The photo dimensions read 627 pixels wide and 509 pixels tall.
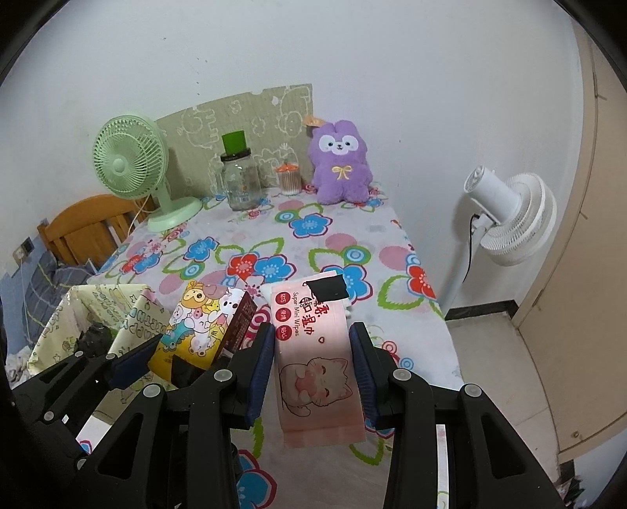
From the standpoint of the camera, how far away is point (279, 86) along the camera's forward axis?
482 millimetres

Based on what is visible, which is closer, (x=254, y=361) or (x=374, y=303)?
(x=254, y=361)

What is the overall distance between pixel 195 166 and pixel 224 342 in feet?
2.19

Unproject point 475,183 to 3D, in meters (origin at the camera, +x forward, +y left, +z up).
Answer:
(0.483, -0.418, 0.217)

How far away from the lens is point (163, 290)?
14.10 inches

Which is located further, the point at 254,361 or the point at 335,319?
the point at 335,319

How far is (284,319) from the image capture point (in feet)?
0.41

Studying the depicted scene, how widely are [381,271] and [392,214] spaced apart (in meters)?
0.19

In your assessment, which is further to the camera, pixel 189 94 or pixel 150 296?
pixel 189 94

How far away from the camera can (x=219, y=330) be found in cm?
13.3

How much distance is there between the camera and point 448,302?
0.76 m

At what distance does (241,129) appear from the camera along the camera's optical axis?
1.822 ft

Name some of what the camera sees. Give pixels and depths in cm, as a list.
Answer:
- white floor fan [506,212]: 46.6 cm

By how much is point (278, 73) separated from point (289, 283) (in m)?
0.59

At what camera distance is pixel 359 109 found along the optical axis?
0.52 metres

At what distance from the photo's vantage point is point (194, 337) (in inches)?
5.15

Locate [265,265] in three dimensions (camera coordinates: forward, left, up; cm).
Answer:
(38.5, 7.4, 0.5)

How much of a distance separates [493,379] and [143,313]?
4.144 feet
